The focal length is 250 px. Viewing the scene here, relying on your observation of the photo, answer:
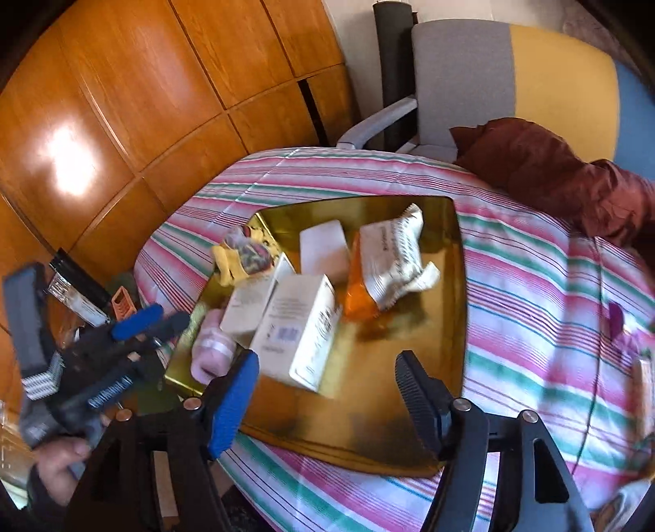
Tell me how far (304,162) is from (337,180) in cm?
14.9

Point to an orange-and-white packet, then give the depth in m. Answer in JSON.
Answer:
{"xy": [389, 266], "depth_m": 0.200}

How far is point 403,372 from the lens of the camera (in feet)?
0.344

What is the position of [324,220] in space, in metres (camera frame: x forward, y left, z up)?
(0.337, 0.003, 0.091)

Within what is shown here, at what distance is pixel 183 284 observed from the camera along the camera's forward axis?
1.300 feet

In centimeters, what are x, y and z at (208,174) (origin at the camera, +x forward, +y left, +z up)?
(78.0, 42.8, 40.8)

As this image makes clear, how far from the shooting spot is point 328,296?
0.748ft

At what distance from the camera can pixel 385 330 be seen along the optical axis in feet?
0.784

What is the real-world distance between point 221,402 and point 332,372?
0.540 ft

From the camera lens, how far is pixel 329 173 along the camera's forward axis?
1.509ft

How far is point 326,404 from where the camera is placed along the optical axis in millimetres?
212

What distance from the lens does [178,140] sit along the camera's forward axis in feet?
2.081

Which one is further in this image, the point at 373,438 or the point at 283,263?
the point at 283,263

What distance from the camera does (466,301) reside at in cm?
17.2

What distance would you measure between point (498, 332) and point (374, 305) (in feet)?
0.412

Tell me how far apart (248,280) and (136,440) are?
221mm

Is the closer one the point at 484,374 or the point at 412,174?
the point at 484,374

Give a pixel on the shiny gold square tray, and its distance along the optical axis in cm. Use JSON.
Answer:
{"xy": [368, 395], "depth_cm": 20.6}

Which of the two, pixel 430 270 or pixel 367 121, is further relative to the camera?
pixel 367 121
